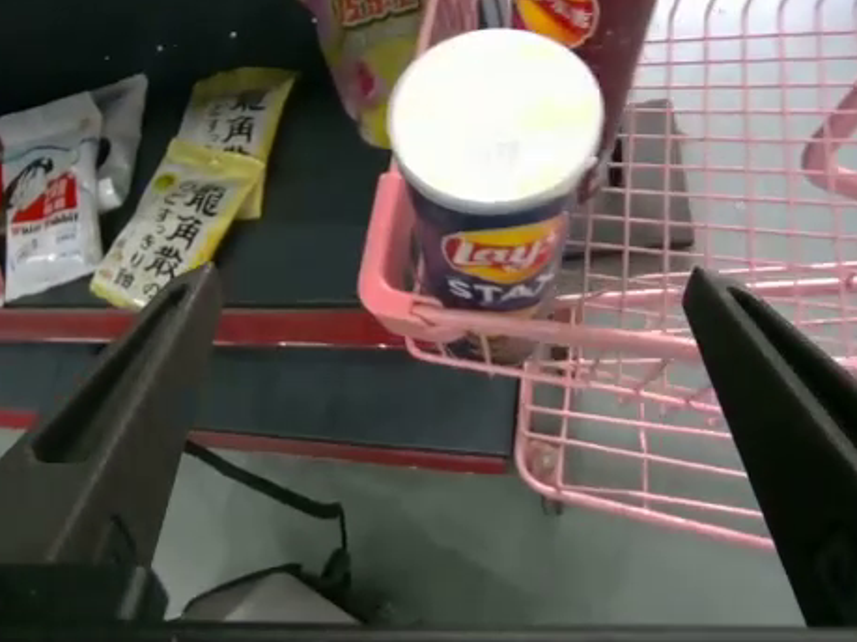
Is it false that the pale yellow-green packet at column 204, row 181 is closer to the camera than the lid at column 493, row 103? Answer: Yes
To make space for a caption beside the lid at column 493, row 103, away from the pale yellow-green packet at column 204, row 181, should the image be padded on the left or right edge? Answer: Right
In the horizontal range covered by the pale yellow-green packet at column 204, row 181 and the lid at column 493, row 103, is the lid at column 493, row 103 at the right or left end? Answer: Right
